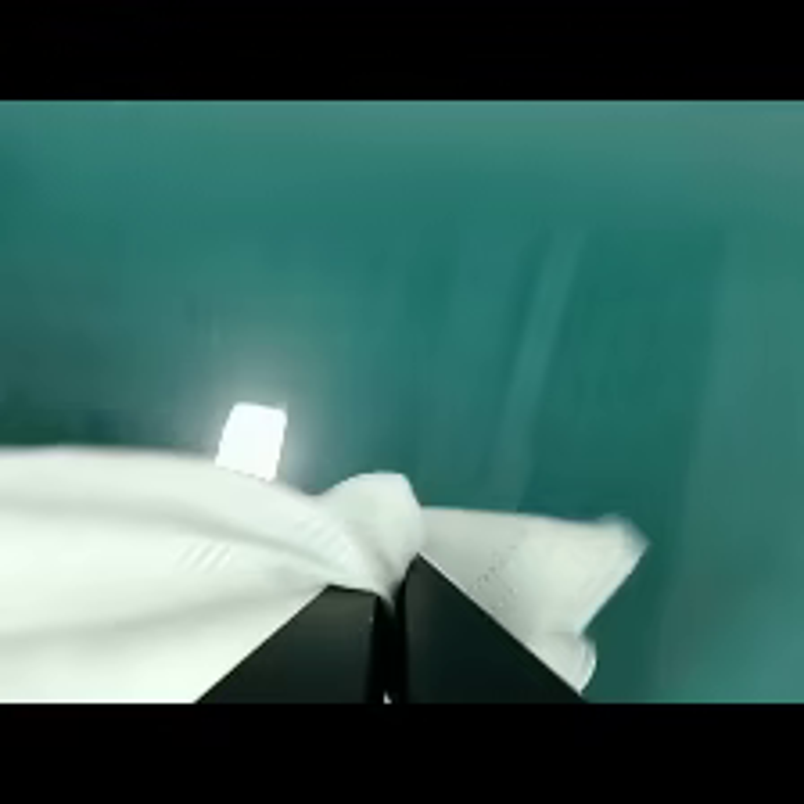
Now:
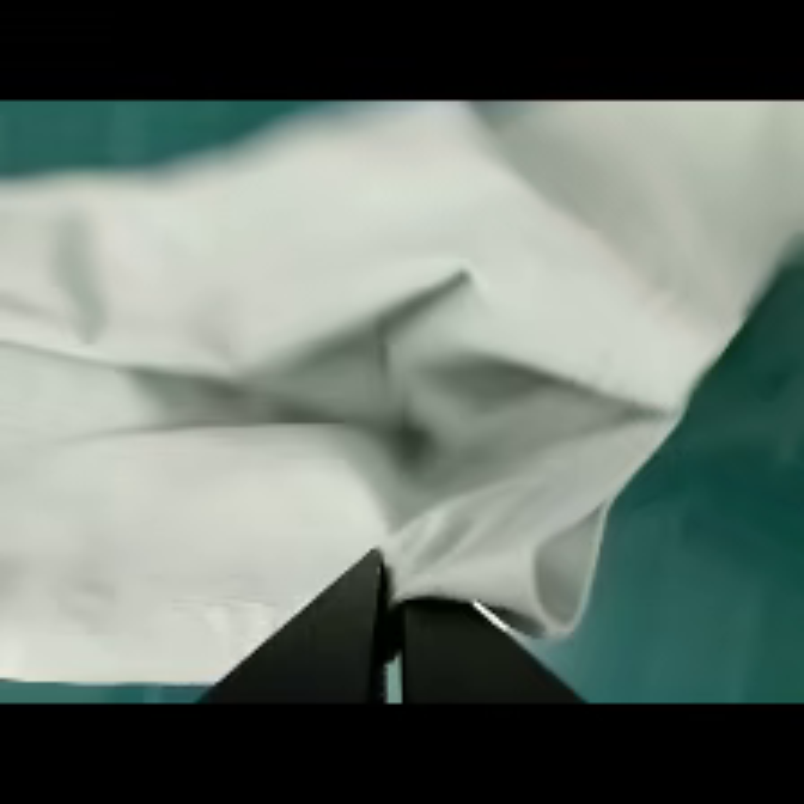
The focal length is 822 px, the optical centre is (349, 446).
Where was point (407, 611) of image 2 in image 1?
on the gripper
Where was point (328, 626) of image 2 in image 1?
on the gripper
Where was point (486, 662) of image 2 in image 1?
on the gripper
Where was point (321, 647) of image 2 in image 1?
on the gripper
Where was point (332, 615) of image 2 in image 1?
on the gripper
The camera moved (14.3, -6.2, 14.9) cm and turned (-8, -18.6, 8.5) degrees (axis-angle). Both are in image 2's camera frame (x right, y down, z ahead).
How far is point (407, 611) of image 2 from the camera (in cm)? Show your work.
Match in image 1: it moves with the camera, so can't triangulate
Depth by eye ≈ 13.7 cm
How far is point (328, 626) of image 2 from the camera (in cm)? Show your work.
Match in image 1: it moves with the camera, so can't triangulate
Depth by eye ≈ 12.8 cm
